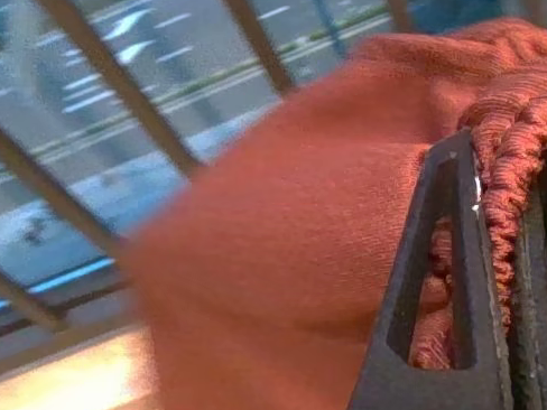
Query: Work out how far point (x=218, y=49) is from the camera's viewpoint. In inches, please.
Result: 27.7 in.
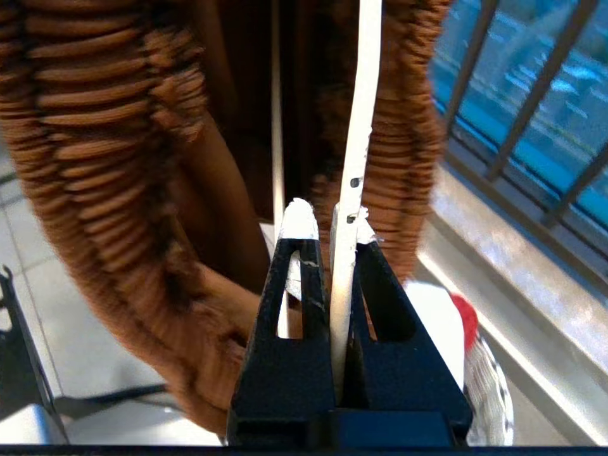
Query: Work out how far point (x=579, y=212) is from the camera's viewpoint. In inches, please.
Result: 27.6 in.
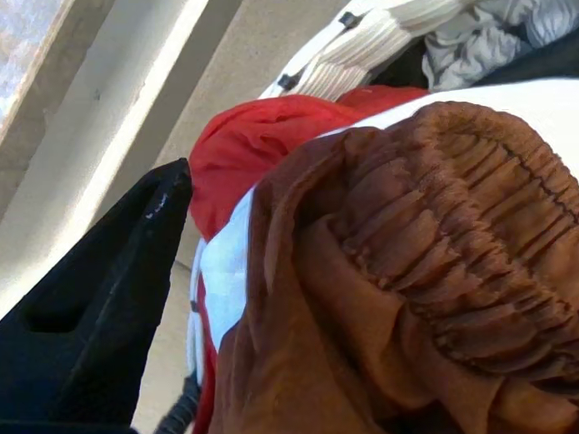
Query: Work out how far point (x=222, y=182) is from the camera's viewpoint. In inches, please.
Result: 9.7 in.
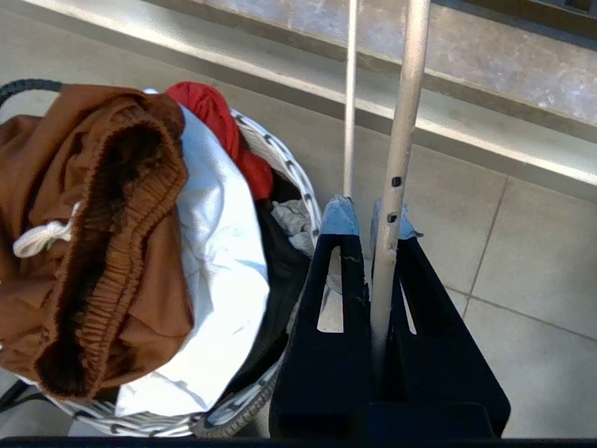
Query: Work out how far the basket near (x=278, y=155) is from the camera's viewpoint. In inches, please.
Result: 16.7 in.
